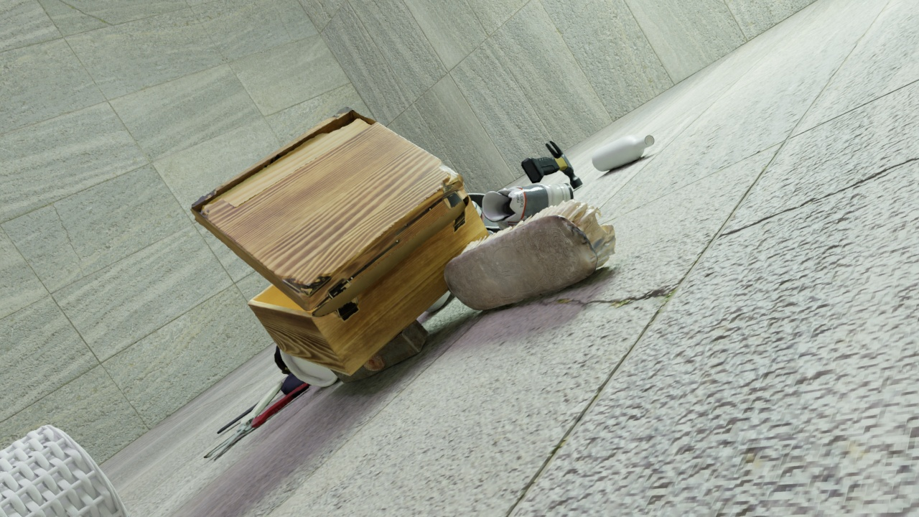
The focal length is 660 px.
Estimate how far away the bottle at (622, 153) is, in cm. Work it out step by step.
Edge pixels: (592, 163), (654, 138)
Actual span ≈ 13.4 cm
Span in the image = √((654 - 592)² + (163 - 138)²) = 67 px
Distance = focal length × actual span / span in the image = 660 × 13.4 / 67 = 132.0 cm
